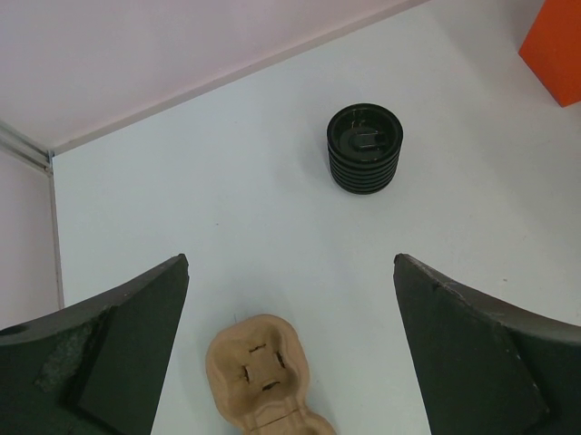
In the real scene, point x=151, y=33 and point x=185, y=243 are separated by 31.1 cm, point to point.
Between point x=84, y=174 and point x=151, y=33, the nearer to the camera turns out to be point x=151, y=33.
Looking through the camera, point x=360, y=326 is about 43.4 cm away.
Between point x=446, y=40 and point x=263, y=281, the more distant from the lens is point x=446, y=40.
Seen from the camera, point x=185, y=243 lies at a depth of 51.5 cm.
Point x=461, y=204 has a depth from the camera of 46.3 cm.
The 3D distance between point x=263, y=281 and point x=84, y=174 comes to 36.9 cm.
